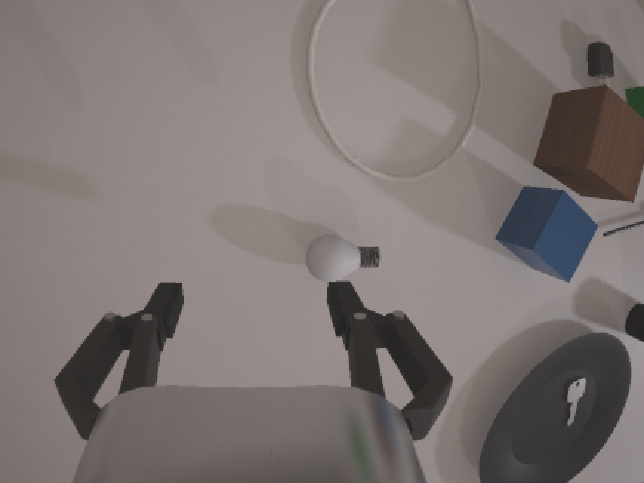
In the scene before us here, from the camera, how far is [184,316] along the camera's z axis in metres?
0.23

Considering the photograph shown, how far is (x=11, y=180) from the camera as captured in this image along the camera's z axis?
19.7cm

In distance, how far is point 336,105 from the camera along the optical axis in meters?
0.23

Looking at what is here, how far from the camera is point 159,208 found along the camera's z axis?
217 millimetres

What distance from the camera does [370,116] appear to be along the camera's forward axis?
22.9 centimetres

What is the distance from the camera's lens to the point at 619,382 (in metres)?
0.30

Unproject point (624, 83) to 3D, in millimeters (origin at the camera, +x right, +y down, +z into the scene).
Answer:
(241, -116, 260)

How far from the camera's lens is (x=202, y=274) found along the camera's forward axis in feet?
0.75

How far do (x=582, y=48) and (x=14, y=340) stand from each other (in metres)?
0.44

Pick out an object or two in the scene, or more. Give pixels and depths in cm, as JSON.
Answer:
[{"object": "block", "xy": [594, 144], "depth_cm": 20.2}, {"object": "plug", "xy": [600, 62], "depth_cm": 23.7}, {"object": "key", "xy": [575, 396], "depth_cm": 29.3}, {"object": "plate", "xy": [541, 414], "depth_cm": 29.2}, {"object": "cube", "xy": [548, 231], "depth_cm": 21.9}, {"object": "bulb", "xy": [338, 258], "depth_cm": 21.4}]

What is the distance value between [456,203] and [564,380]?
179mm

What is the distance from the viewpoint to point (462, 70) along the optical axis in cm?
23.4

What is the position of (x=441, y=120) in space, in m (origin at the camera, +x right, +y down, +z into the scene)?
(0.072, -0.070, 0.237)
